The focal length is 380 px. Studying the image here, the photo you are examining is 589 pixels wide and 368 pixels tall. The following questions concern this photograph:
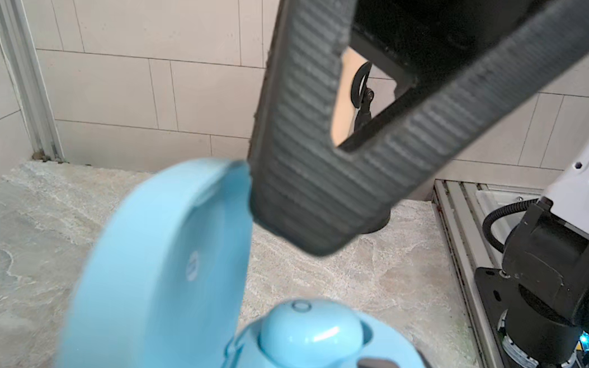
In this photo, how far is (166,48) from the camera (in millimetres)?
632

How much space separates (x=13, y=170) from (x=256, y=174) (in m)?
0.767

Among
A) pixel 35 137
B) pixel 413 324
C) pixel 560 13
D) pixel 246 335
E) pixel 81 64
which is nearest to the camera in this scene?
pixel 560 13

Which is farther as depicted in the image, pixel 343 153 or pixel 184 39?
pixel 184 39

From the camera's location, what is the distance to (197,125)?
2.274 ft

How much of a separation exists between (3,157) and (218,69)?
395 millimetres

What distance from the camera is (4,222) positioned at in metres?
0.556

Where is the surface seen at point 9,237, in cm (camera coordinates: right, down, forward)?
(-37.3, 6.2, 53.3)

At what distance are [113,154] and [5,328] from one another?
39.0cm

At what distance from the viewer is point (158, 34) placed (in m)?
0.622

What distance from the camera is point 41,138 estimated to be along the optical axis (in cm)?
72.6

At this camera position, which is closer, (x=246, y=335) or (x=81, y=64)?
(x=246, y=335)

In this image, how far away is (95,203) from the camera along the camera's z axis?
23.53 inches

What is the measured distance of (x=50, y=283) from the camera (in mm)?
467

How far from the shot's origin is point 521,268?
1.053 feet

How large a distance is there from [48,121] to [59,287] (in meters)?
0.388

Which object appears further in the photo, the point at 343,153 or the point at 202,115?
the point at 202,115

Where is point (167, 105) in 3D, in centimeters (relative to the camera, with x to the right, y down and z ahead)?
(-22.5, -13.3, 68.3)

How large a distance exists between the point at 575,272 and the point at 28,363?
1.615 ft

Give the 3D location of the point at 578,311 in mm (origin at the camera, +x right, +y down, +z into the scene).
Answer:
(234, 97, 297)

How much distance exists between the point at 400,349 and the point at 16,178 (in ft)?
2.433

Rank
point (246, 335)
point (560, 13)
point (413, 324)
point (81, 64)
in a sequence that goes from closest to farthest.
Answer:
1. point (560, 13)
2. point (246, 335)
3. point (413, 324)
4. point (81, 64)

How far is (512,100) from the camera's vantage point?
0.188ft
